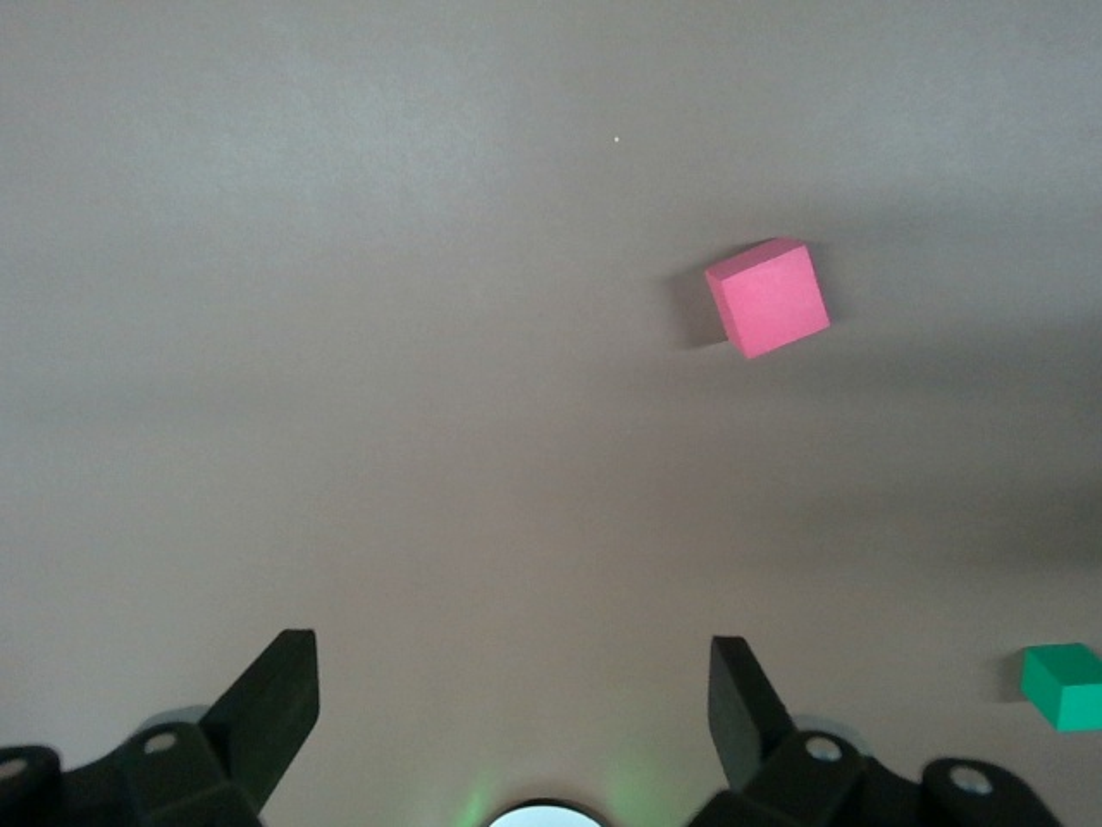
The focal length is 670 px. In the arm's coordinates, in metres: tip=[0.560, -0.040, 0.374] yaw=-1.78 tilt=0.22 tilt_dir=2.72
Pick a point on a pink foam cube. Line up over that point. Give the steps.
Pink foam cube: at (767, 293)
Spot straight below the gripper: (565, 354)
Error right in the image ≈ 0.139 m
Error up in the image ≈ 0.053 m
Image right, in the arm's axes = (cos(yaw), sin(yaw)) = (cos(-1.78), sin(-1.78)) = (-0.208, -0.978)
Image up, in the arm's axes = (-sin(yaw), cos(yaw)) = (0.978, -0.208)
Move = error right × image right + error up × image up = 0.139 × (-0.208, -0.978) + 0.053 × (0.978, -0.208) = (0.023, -0.147) m
Target = tip + move = (0.560, -0.040) + (0.023, -0.147) = (0.583, -0.187) m
Length of the move = √(0.023² + (-0.147)²) = 0.149 m
Lined up already (within 0.02 m)? 0.149 ≥ 0.02, so no
